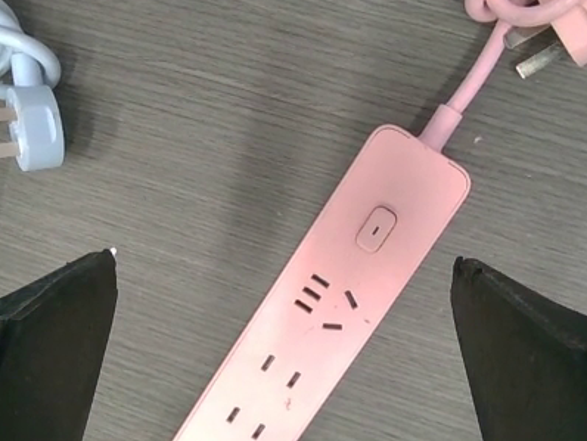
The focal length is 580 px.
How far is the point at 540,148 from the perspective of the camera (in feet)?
0.790

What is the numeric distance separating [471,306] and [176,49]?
0.593 ft

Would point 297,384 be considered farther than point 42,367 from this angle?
Yes

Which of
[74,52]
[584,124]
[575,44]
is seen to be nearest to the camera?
[575,44]

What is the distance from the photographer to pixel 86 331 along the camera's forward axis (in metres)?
0.130

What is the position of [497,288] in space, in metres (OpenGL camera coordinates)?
(0.042, -0.014, -0.119)

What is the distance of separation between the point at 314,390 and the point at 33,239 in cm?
15.1

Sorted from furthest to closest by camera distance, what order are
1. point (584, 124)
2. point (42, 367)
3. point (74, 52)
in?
point (74, 52), point (584, 124), point (42, 367)

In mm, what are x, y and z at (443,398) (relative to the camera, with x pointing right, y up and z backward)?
(67, -80, -261)

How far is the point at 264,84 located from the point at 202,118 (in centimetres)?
3.2

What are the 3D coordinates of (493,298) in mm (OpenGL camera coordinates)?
(41, -16, -119)

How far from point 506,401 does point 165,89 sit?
0.200 metres

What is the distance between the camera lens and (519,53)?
237 millimetres

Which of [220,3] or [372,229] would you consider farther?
[220,3]

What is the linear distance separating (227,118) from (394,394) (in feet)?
0.476

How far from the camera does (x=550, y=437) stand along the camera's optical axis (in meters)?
0.093

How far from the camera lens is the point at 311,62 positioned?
0.248 metres

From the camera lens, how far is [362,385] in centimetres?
26.5

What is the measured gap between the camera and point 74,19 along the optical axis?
0.851ft

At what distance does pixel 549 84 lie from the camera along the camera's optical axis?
0.778 ft

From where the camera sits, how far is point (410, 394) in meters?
0.262

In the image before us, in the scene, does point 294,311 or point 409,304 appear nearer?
point 294,311

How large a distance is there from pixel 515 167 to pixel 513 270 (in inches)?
1.75
